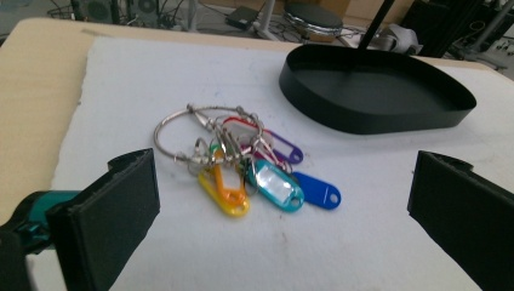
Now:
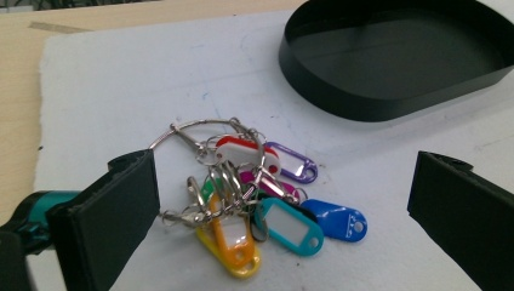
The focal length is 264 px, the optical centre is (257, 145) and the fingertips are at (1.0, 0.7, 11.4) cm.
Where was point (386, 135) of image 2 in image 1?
[361, 144]
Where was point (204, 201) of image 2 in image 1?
[209, 152]
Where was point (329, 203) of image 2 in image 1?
[311, 177]
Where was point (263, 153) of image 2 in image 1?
[262, 129]
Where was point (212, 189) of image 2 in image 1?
[217, 147]
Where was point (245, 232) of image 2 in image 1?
[239, 184]
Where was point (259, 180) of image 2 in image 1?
[256, 145]
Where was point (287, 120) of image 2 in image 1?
[282, 121]
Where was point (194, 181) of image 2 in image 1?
[202, 141]
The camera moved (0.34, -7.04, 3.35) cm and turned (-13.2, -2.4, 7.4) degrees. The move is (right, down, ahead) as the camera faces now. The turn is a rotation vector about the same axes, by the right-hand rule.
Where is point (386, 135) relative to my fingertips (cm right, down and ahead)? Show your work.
In image 1: (361, 144)
Lens distortion: small
Without the rotation = (361, 144) rotated by (13.2, 2.4, -7.4) degrees = (373, 67)
Parallax in y = 67 - 135 = -68 px
Pixels from centre = 67 - 145 = -78 px
Depth = (focal length * move down - pixels from centre * move ahead) / parallax = (264 * (-7.04) - (-78) * 3.35) / (-68) = (-1858.56 - (-261.3)) / (-68) = -1597.26 / (-68) = 23.5 cm
Right of the camera = (x - centre x) * depth / focal length = (386 - 257) * 23.5 / 264 = 11.5 cm
Down from the camera = (y - centre y) * depth / focal length = (135 - 145) * 23.5 / 264 = -0.9 cm
Offset = (right, down, depth) - fingertips = (11.5, -0.9, 23.5) - (1.0, 0.7, 11.4) = (10.5, -1.6, 12.1) cm
Would closing now pinch that exact spot? no
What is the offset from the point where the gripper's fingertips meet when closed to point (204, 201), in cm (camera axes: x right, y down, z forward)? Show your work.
In image 1: (209, 152)
Lens distortion: small
Without the rotation = (209, 152) rotated by (13.2, 2.4, -7.4) degrees = (217, 96)
Parallax in y = 96 - 201 = -105 px
Pixels from centre = 96 - 145 = -49 px
Depth = (focal length * move down - pixels from centre * move ahead) / parallax = (264 * (-7.04) - (-49) * 3.35) / (-105) = (-1858.56 - (-164.15)) / (-105) = -1694.41 / (-105) = 16.1 cm
Right of the camera = (x - centre x) * depth / focal length = (204 - 257) * 16.1 / 264 = -3.2 cm
Down from the camera = (y - centre y) * depth / focal length = (201 - 145) * 16.1 / 264 = 3.4 cm
Offset = (right, down, depth) - fingertips = (-3.2, 3.4, 16.1) - (1.0, 0.7, 11.4) = (-4.2, 2.7, 4.7) cm
Would closing now pinch that exact spot? no
